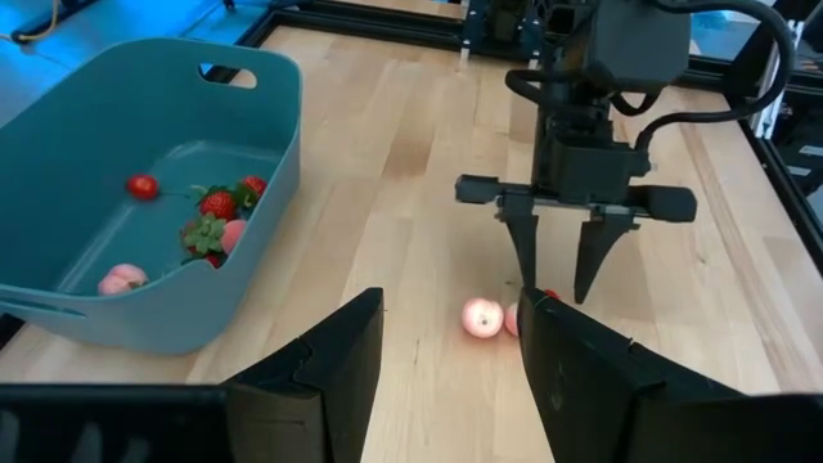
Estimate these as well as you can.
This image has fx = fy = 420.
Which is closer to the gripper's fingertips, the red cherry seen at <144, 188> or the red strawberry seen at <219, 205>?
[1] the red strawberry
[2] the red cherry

1

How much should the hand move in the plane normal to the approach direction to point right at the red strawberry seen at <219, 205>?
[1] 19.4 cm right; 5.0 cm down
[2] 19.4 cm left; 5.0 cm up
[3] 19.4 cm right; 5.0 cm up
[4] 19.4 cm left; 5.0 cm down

4

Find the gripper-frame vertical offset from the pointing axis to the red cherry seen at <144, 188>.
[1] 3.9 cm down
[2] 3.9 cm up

1

